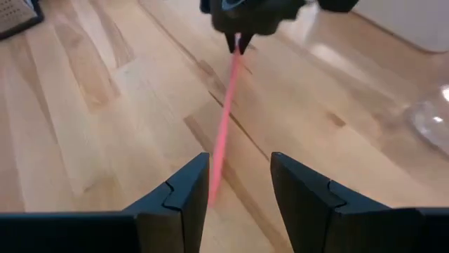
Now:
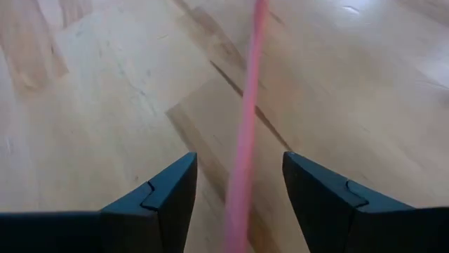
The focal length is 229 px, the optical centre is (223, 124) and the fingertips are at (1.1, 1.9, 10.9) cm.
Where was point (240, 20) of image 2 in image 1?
[225, 68]
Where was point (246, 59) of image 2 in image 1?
[229, 91]
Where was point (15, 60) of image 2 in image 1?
[84, 85]
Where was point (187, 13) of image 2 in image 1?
[195, 63]
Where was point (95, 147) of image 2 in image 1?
[141, 140]
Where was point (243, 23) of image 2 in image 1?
[226, 70]
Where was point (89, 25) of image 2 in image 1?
[134, 67]
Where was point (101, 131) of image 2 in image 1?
[145, 131]
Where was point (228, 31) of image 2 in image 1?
[219, 75]
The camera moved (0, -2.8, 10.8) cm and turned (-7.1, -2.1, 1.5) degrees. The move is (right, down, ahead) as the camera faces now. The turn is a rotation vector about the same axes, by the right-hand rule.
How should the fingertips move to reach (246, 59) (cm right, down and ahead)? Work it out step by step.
Same point in image 1: (229, 91)
Lens distortion: small
With the camera's turn undone = (229, 91) rotated by (7.1, 2.1, -1.5) degrees = (236, 61)
Shift in x = 236 - 246 = -10 px
Pixels from centre = 236 - 223 = 13 px
Depth = (focal length · move right - pixels from centre · move ahead) / shift = (229 · 0 - 13 · 10.8) / (-10) = (0 - 140.4) / (-10) = -140.4 / (-10) = 14.0 cm
Right of the camera = (x - centre x) · depth / focal length = (246 - 223) · 14.0 / 229 = 1.4 cm
Down from the camera = (y - centre y) · depth / focal length = (59 - 124) · 14.0 / 229 = -4.0 cm
Offset = (right, down, depth) - fingertips = (1.4, -4.0, 14.0) - (1.1, 1.9, 10.9) = (0.3, -5.9, 3.1) cm
If I closed now, would that point be between the fingertips? no
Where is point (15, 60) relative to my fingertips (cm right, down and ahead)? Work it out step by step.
Same point in image 1: (84, 85)
Lens distortion: small
With the camera's turn undone = (84, 85) rotated by (7.1, 2.1, -1.5) degrees = (90, 60)
Shift in x = 90 - 15 = 75 px
Pixels from centre = 90 - 223 = -133 px
Depth = (focal length · move right - pixels from centre · move ahead) / shift = (229 · 0 - (-133) · 10.8) / 75 = (0 - (-1436.4)) / 75 = 1436.4 / 75 = 19.2 cm
Right of the camera ≈ -17.7 cm
Down from the camera ≈ -5.5 cm
Offset = (right, down, depth) - fingertips = (-17.7, -5.5, 19.2) - (1.1, 1.9, 10.9) = (-18.8, -7.4, 8.3) cm
If I closed now, would that point be between the fingertips? no
